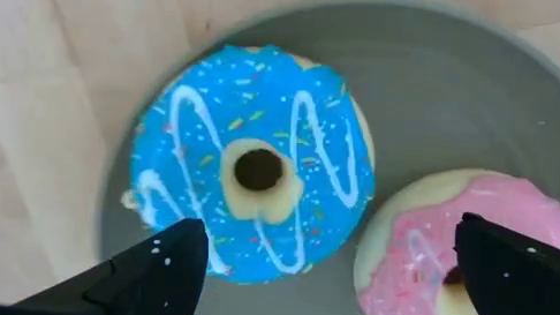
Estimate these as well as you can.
Seen from the camera, the pink donut located at (403, 283) lies at a depth of 0.131 m.
The blue sprinkled donut located at (254, 162) has a depth from the camera of 0.127 m.
Comparing how far the round grey plate located at (467, 81) and the spot at pixel (16, 223) are from the camera, the farther is the spot at pixel (16, 223).
